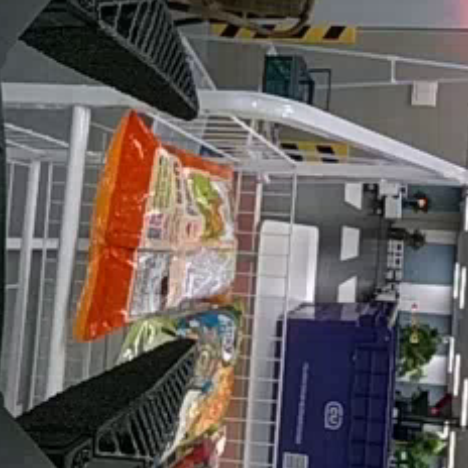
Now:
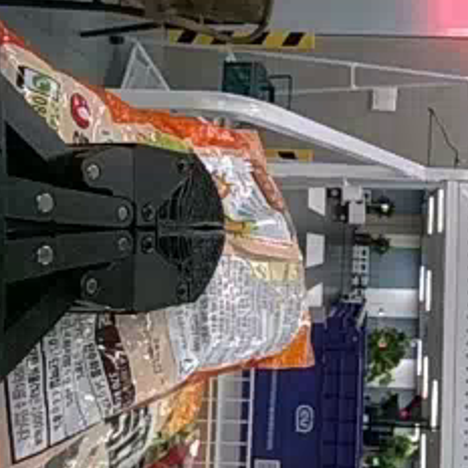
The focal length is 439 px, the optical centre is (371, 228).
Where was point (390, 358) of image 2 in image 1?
[422, 353]
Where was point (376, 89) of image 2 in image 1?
[416, 84]
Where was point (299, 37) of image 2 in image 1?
[340, 30]
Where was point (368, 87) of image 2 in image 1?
[408, 82]
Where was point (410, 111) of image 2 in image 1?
[450, 106]
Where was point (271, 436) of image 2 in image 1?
[300, 431]
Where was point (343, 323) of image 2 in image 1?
[376, 322]
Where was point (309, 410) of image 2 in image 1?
[338, 407]
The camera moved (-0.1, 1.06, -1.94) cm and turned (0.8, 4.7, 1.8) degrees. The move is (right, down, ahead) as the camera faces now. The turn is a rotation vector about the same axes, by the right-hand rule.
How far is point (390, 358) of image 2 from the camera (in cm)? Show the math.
Same point in image 1: (422, 353)
Lens distortion: small
With the camera's turn undone = (422, 353) rotated by (-0.8, -4.7, -1.8) degrees = (390, 358)
Disparity in x = 390 - 390 = 0 px, too small to triangulate
Estimated depth ≈ 843.0 cm
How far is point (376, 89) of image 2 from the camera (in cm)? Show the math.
Same point in image 1: (416, 84)
Lens distortion: small
With the camera's turn undone = (416, 84) rotated by (-0.8, -4.7, -1.8) degrees = (375, 91)
Disparity in y = 91 - 89 = 2 px, too small to triangulate
Estimated depth ≈ 224.9 cm
